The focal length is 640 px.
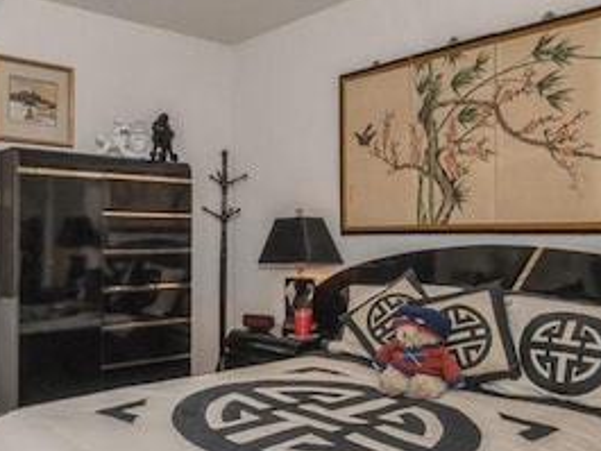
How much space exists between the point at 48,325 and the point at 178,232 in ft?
3.41

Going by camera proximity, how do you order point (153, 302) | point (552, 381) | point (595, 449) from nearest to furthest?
1. point (595, 449)
2. point (552, 381)
3. point (153, 302)

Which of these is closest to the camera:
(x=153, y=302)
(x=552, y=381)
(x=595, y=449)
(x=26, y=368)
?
(x=595, y=449)

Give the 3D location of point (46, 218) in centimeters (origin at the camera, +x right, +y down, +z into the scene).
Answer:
(-143, -4, 342)

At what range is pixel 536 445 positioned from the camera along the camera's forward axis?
2.00m

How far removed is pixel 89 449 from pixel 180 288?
92.8 inches

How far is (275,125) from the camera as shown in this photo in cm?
445

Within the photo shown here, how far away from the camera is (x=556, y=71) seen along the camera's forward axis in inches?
121

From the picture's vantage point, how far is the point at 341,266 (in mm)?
3976

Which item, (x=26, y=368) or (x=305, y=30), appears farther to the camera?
(x=305, y=30)

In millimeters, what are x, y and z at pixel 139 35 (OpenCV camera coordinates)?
(-1114, -1293, 4236)

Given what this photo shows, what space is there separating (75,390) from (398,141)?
2292mm

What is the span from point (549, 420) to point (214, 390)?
3.75 ft

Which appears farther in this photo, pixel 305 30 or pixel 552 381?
pixel 305 30

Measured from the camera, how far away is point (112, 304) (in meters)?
3.73

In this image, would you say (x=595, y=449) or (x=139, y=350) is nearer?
(x=595, y=449)

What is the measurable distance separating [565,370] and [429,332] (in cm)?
50

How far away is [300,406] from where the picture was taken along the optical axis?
225 cm

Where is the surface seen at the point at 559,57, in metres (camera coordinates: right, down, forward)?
(1.14, -0.76, 3.07)

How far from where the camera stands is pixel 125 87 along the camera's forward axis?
4156 mm

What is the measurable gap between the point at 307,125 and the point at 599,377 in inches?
93.3

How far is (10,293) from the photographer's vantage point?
3338 mm

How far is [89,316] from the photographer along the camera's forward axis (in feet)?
11.8
